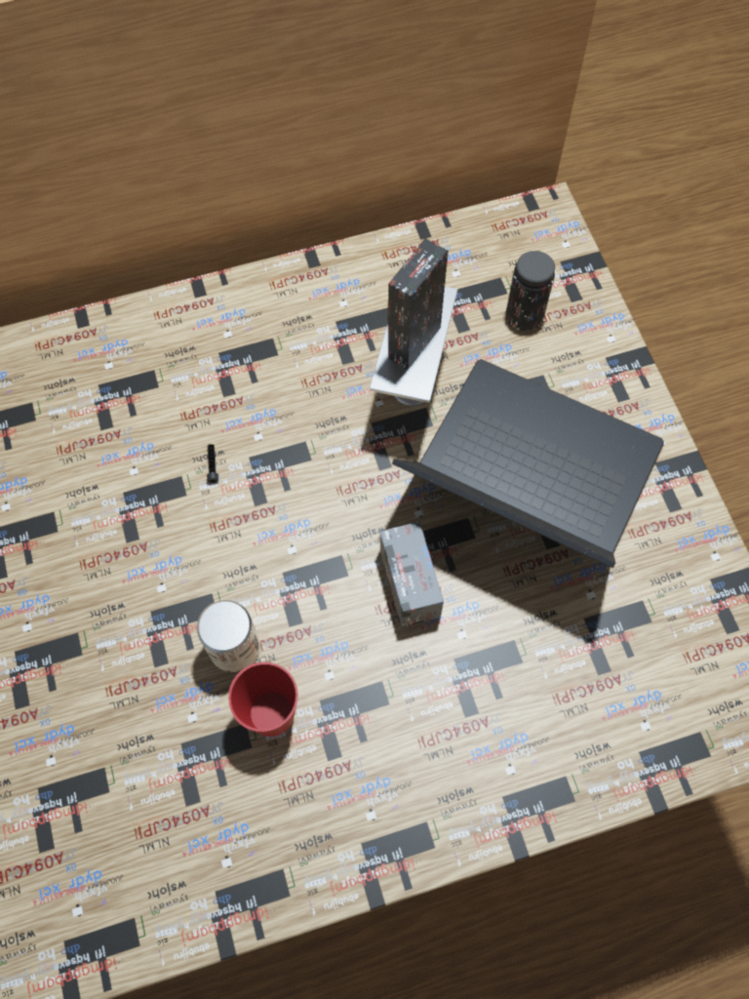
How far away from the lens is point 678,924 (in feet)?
6.292

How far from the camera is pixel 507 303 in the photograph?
161.8cm

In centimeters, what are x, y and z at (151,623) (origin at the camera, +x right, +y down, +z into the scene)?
(-32.3, 18.0, 144.6)

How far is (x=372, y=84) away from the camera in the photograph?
1.495 meters

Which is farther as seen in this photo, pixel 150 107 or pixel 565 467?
pixel 565 467

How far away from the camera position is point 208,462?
1538 millimetres

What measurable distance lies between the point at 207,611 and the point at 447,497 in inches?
16.22

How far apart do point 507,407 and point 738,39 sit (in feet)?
6.283

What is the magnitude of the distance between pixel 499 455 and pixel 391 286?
372 mm

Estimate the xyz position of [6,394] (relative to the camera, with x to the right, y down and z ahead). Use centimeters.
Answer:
(-59.0, -16.8, 160.1)

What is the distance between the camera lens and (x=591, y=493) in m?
1.510

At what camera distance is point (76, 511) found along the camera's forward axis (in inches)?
59.75

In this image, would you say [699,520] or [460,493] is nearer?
[460,493]

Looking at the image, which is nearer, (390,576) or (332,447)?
(390,576)

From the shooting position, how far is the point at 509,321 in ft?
5.363

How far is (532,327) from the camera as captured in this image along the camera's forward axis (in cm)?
162.6

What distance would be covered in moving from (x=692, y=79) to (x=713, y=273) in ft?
2.154
